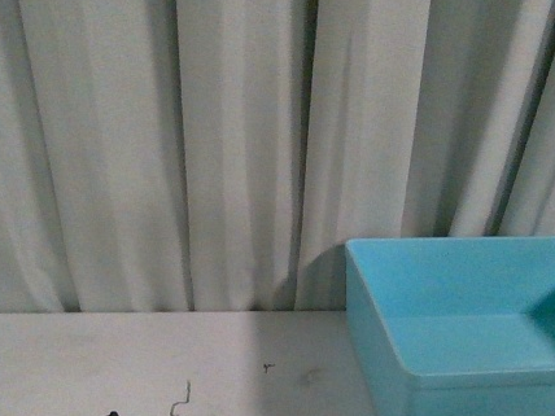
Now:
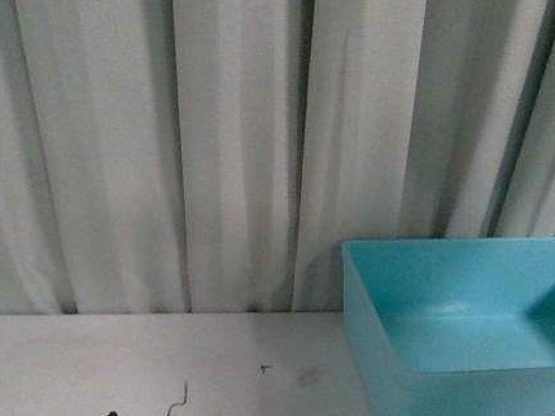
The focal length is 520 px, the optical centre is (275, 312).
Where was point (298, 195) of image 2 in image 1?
[302, 193]
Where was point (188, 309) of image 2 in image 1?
[191, 307]
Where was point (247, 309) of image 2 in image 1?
[249, 307]
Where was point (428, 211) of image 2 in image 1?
[431, 210]
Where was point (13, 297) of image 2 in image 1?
[15, 295]
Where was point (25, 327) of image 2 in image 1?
[27, 325]
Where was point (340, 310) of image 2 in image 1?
[343, 309]
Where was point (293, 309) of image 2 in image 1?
[296, 307]
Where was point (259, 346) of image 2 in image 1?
[262, 345]
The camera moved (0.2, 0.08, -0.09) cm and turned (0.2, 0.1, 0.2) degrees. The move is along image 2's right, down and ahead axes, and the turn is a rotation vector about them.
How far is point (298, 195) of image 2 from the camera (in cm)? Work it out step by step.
In image 1: (302, 193)
Lens distortion: small
With the camera's turn undone = (302, 193) rotated by (-0.2, -0.1, -0.2) degrees = (301, 195)
Parallax in x = 301 - 298 = 3 px, too small to triangulate
Depth: about 54.3 cm
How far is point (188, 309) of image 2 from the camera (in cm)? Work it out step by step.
In image 1: (191, 307)
Lens distortion: small
With the camera's turn undone = (191, 307) rotated by (-0.2, -0.1, -0.2) degrees = (190, 309)
Parallax in x = 190 - 188 = 2 px, too small to triangulate
Depth: about 62.6 cm
